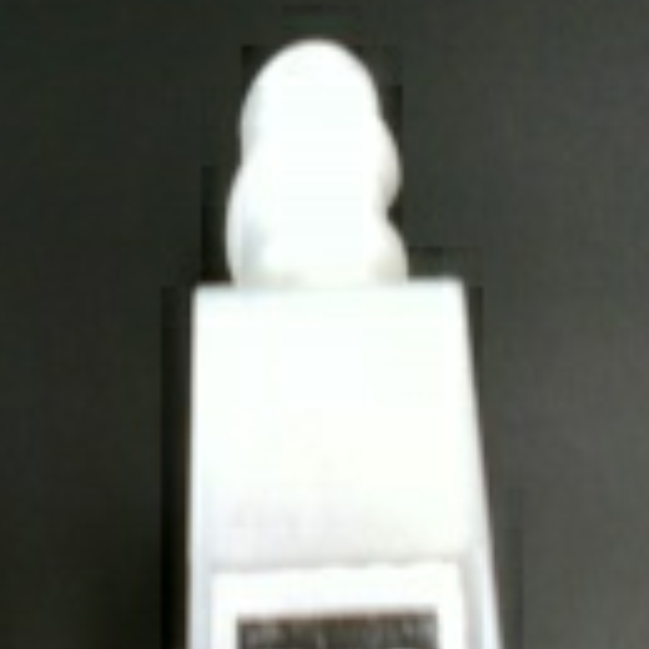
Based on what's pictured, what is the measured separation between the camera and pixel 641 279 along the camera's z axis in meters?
0.13

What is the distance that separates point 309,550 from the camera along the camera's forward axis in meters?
0.07

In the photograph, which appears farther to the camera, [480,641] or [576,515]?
[576,515]

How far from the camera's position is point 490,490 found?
11.7cm

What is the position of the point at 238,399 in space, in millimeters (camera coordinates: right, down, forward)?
(-8, 4, 77)

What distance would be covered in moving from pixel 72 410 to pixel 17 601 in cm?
1.8

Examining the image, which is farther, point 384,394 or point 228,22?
point 228,22

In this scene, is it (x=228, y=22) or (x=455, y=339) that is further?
(x=228, y=22)

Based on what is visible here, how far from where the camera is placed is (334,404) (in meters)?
0.08

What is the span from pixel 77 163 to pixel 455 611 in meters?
0.08

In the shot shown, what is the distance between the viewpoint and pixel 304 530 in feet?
0.24

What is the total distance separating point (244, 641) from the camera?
6.9cm

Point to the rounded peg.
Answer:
[319, 158]

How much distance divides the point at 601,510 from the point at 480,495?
4.1cm

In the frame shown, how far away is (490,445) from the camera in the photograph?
11.9cm

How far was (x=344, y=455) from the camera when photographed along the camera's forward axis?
8.2cm

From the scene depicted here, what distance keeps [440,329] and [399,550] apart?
16 millimetres

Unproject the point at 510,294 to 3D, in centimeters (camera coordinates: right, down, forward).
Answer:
(3.0, -0.3, 12.8)

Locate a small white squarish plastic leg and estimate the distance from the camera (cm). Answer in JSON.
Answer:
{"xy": [339, 420], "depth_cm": 8.3}
